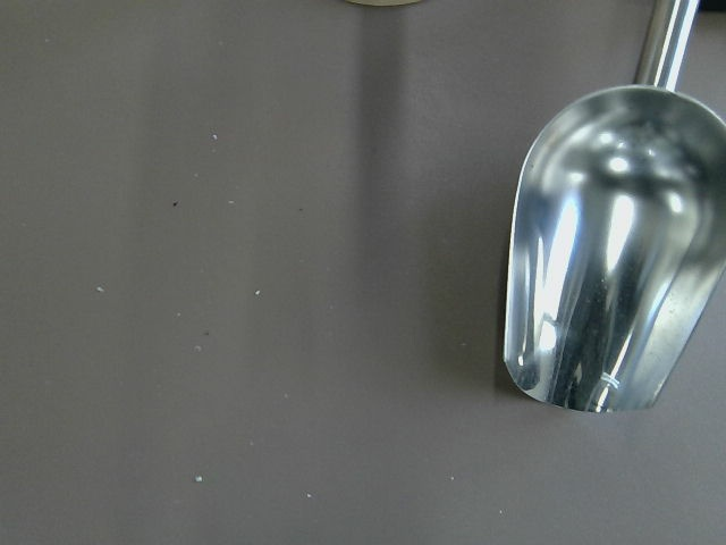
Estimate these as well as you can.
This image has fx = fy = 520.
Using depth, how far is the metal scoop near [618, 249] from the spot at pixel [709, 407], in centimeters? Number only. 8.9
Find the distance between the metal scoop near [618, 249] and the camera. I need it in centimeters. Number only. 24.6
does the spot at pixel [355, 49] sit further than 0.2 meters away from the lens Yes.
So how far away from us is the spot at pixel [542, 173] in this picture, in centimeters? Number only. 24.4
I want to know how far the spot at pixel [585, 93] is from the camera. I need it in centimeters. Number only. 28.4
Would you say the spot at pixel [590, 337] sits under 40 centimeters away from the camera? Yes.
